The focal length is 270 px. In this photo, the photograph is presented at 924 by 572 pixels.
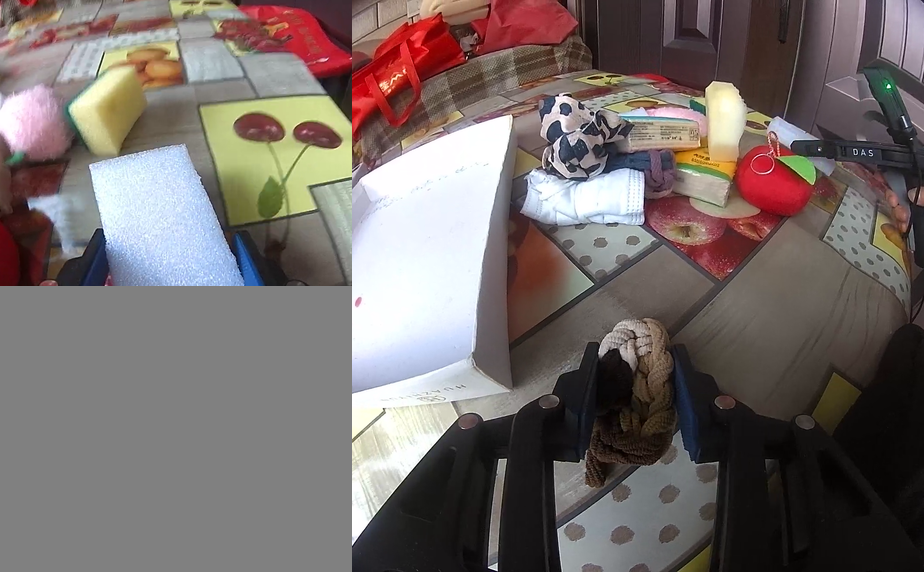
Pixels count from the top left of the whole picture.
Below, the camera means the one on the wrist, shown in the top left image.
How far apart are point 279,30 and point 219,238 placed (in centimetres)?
65.6

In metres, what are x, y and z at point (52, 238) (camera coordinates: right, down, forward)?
(-0.073, 0.055, 0.138)

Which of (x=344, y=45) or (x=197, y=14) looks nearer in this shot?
(x=197, y=14)

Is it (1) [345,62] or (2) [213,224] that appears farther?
(1) [345,62]

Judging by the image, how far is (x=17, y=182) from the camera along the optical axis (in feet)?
0.568

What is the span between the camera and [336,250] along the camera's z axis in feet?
0.385

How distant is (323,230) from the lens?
0.420 feet

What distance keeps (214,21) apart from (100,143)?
30.9 centimetres

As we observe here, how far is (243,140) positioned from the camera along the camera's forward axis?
188 millimetres

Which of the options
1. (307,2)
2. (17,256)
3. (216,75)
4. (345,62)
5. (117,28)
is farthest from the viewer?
(307,2)

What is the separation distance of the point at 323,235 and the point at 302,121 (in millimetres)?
102

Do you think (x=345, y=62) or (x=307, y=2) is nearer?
(x=345, y=62)

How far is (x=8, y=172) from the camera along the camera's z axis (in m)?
0.174

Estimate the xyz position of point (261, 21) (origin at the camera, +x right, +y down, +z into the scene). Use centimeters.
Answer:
(23.1, -33.5, 65.4)

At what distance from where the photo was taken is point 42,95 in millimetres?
186

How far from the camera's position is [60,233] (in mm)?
141

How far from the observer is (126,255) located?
95 millimetres

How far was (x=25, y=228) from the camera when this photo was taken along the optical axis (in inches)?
5.66

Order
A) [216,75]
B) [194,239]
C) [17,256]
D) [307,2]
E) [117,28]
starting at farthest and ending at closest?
1. [307,2]
2. [117,28]
3. [216,75]
4. [17,256]
5. [194,239]

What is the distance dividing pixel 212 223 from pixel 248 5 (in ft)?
2.535

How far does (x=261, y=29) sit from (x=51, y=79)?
0.299 meters

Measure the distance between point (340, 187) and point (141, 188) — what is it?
0.125 meters

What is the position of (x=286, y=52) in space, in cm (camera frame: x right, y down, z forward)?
(13.2, -11.1, 28.9)
